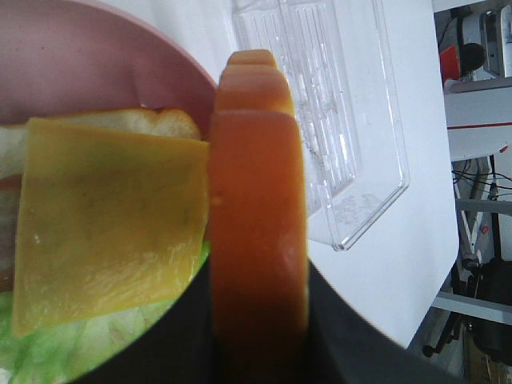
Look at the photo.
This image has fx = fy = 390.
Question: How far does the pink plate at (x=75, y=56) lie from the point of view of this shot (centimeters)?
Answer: It's about 18.2 centimeters away.

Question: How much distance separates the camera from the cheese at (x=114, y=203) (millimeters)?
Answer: About 170 millimeters.

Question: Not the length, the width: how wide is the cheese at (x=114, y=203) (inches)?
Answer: Probably around 3.2 inches.

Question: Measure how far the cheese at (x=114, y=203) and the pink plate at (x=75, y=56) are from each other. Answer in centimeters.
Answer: ~7.1 centimeters

